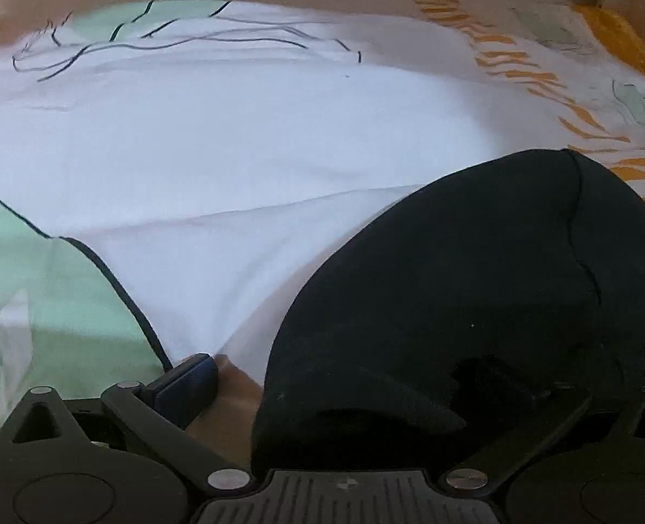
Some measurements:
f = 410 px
Input: Point column 466, row 46 — depth? Use cm.
Output: That's 38.3cm.
Input: How much distance separates the camera from point column 196, row 308? Use cm.
Output: Close to 13.4cm.
Input: What distance is point column 167, row 180 from the camera at? Use cm.
Output: Roughly 17.2cm from the viewpoint.
Input: What is the true 3D distance from point column 152, row 197 to point column 466, row 46? Use cm.
Output: The distance is about 38.4cm.
Input: Find which of point column 160, row 329 and point column 434, row 135 lies farther from the camera.
Output: Point column 434, row 135 is more distant.
Input: distance from camera to point column 152, row 197? Use cm.
Output: Point column 152, row 197 sits about 16.4cm away.
Input: Compute the depth of point column 144, row 441 in camera coordinates. Use cm.
Output: The camera is 7.0cm from point column 144, row 441.
